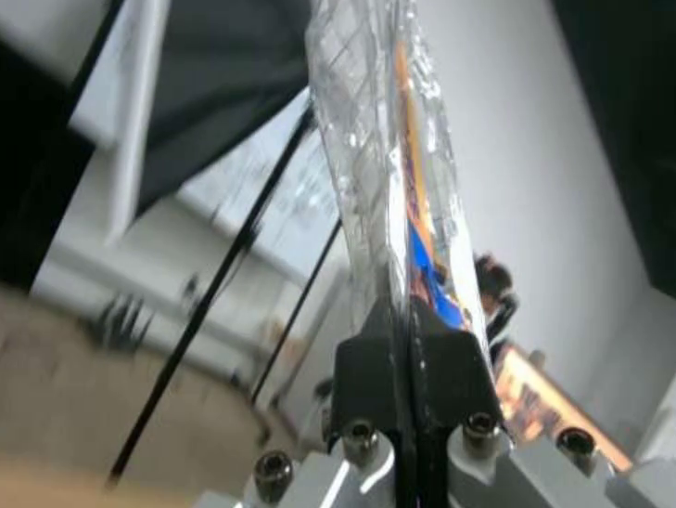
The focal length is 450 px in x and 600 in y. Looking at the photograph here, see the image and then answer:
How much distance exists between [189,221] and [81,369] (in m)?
0.807

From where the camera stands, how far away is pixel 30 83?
2.007m

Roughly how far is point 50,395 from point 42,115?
2.994 feet

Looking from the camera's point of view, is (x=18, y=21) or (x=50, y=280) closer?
(x=18, y=21)

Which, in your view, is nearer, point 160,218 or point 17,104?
point 17,104

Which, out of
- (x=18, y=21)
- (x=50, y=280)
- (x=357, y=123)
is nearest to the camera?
(x=357, y=123)

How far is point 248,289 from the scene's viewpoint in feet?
9.605

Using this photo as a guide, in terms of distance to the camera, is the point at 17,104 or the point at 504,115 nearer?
the point at 17,104

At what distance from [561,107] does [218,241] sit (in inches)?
101.19

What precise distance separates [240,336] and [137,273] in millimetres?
707

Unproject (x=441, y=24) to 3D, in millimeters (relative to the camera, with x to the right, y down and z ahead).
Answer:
(629, -1036, 2764)

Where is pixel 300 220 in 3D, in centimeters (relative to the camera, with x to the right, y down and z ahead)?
(-22.2, -14.0, 271.3)

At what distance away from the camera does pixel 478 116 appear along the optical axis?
3.040m

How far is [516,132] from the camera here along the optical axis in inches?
126.53

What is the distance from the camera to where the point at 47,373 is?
1943 millimetres

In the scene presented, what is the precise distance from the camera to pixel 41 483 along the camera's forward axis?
0.527m

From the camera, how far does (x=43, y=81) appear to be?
202.2 centimetres

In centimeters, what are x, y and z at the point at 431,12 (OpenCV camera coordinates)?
(55.4, -106.6, 270.7)

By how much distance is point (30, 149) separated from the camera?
205.3cm

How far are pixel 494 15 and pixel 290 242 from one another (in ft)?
5.570

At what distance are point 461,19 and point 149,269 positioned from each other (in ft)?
7.106

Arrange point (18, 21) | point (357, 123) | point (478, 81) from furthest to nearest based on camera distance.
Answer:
point (478, 81), point (18, 21), point (357, 123)

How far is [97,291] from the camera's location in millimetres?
2487
